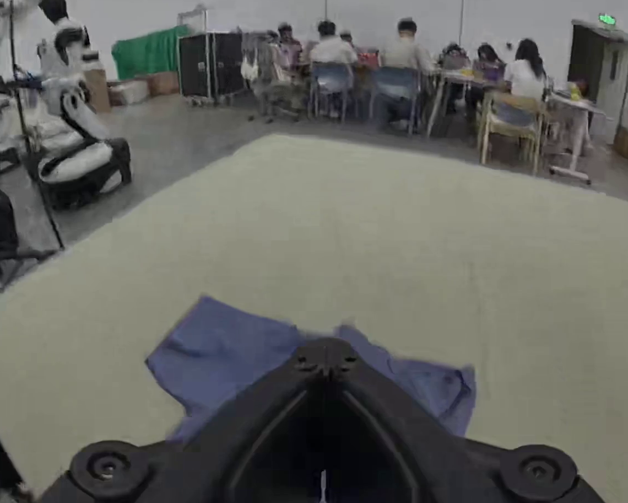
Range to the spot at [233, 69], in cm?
Approximately 473 centimetres.
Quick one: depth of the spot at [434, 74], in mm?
Approximately 2812 millimetres.
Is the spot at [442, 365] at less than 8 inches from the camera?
No.
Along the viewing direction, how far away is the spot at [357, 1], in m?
Approximately 4.45 metres.
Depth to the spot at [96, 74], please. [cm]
Approximately 462 centimetres.
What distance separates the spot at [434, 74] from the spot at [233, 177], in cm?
Approximately 290 centimetres.
